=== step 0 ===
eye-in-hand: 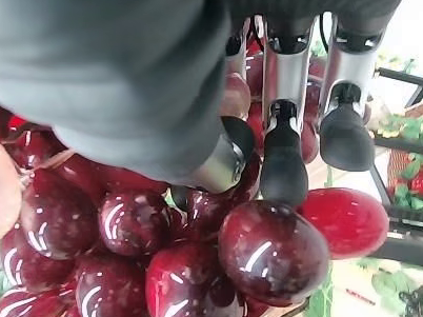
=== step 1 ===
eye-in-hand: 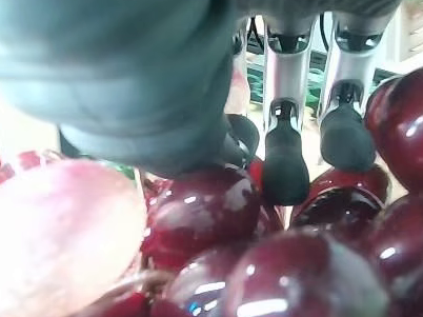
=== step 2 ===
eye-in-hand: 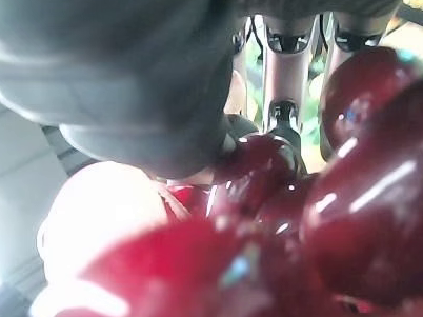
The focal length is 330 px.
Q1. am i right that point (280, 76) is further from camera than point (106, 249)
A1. yes

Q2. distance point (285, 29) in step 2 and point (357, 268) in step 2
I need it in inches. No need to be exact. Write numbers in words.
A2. three inches

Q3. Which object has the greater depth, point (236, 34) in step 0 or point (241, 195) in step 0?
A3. point (236, 34) in step 0

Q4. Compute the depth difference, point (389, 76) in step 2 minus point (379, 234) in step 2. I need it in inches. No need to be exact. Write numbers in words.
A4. one inch

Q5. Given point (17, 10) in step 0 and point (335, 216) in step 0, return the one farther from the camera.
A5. point (335, 216) in step 0

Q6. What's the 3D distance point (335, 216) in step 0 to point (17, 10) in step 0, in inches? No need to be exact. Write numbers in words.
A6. four inches

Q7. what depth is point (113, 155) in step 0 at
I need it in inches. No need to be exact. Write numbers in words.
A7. three inches

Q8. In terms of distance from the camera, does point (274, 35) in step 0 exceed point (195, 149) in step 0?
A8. yes

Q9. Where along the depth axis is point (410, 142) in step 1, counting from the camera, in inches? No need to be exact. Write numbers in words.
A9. four inches

